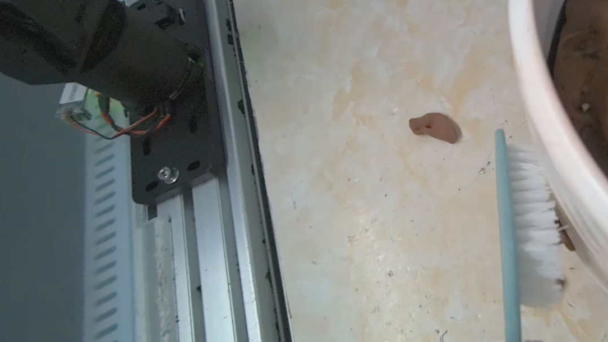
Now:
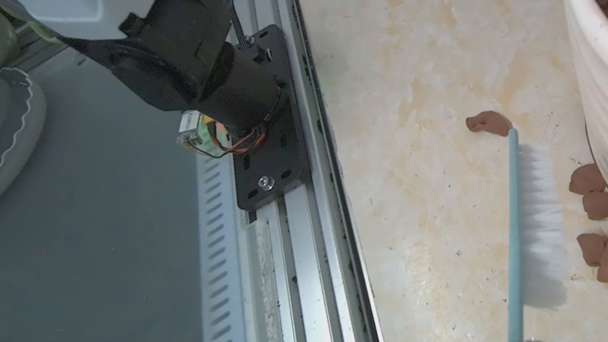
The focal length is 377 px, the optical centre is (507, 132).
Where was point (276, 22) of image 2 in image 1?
out of view
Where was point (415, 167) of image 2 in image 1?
[348, 170]
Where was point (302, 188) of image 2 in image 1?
[213, 183]
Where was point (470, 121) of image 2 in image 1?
[414, 123]
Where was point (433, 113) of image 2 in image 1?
[373, 107]
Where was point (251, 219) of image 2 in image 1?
[150, 215]
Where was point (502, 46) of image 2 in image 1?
[457, 37]
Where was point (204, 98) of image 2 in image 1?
[86, 69]
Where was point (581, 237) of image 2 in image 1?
hidden
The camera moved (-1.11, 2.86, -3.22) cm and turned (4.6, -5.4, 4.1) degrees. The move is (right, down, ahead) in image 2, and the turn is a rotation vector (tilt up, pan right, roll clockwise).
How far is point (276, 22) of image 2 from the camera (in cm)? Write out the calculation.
Match in image 1: out of view, so can't triangulate
Depth by eye ≈ 44.5 cm
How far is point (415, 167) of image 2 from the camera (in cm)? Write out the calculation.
Match in image 1: (348, 170)
Lens distortion: small
Without the rotation = (348, 170) rotated by (-4.6, 5.4, -4.1) degrees = (391, 209)
Shift in y = 209 − 167 = 42 px
Pixels from centre = 209 − 132 = 77 px
Depth = (focal length × move down − pixels from centre × move ahead) / shift = (377 × 2.86 − 77 × (-3.22)) / 42 = (1078.22 − (-247.94)) / 42 = 1326.16 / 42 = 31.6 cm
